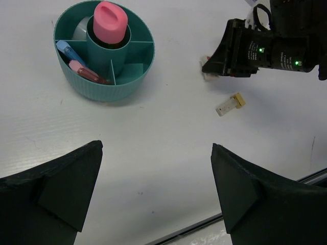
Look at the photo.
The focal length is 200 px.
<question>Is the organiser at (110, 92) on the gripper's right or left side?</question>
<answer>Pretty sure it's left.</answer>
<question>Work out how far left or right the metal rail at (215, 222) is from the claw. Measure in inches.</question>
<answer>Roughly 4.1 in right for the metal rail at (215, 222).</answer>
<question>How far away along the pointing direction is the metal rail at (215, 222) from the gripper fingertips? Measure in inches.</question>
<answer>0.7 in in the pointing direction.</answer>
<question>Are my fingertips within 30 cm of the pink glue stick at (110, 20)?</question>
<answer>Yes</answer>
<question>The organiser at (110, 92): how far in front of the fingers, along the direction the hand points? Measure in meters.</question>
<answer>0.149 m in the pointing direction.</answer>
